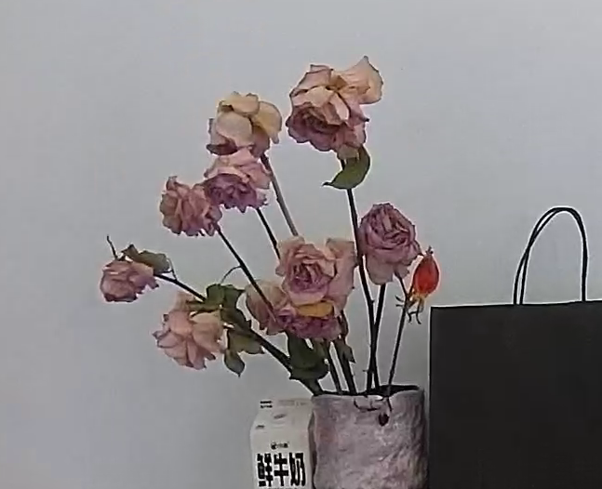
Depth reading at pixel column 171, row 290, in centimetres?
Around 100.4 cm
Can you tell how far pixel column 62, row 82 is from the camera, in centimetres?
Around 119.4 cm
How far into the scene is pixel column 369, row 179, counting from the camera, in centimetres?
Around 86.4 cm
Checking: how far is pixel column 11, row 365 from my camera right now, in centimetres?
Around 118.5 cm
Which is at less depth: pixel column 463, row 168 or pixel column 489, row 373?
Pixel column 489, row 373
